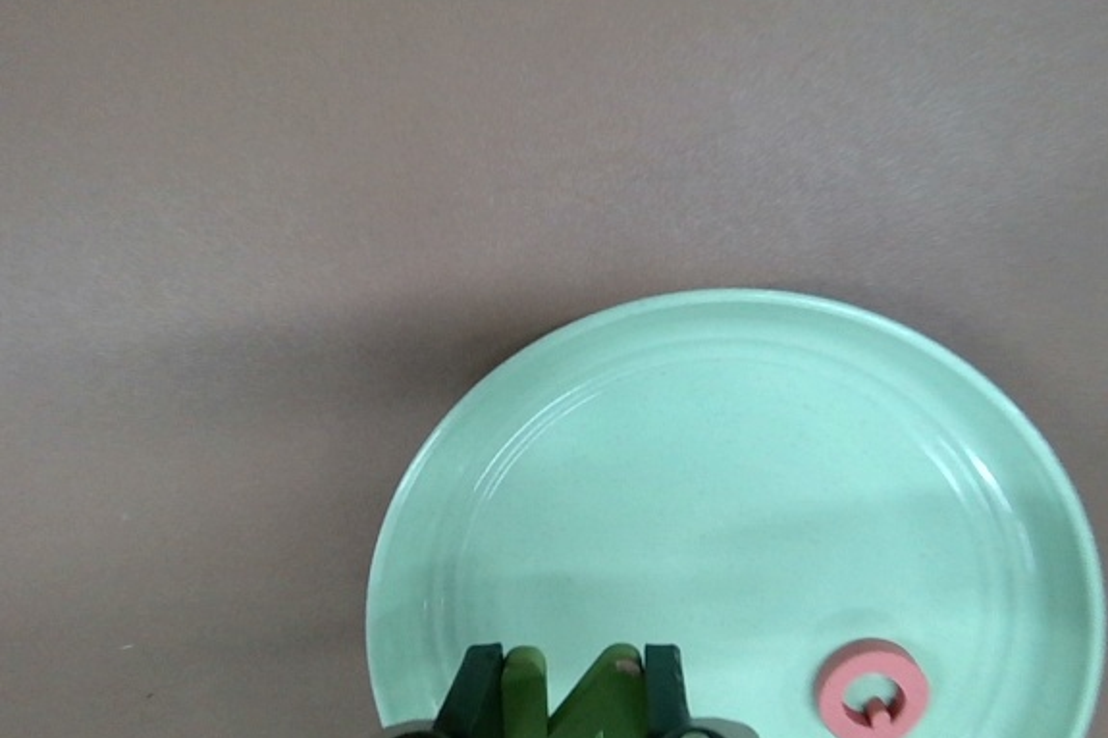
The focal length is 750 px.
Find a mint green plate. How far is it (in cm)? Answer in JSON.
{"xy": [756, 478], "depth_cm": 21.5}
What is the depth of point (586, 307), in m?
0.21
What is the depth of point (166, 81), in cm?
20.7
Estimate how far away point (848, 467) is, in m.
0.21
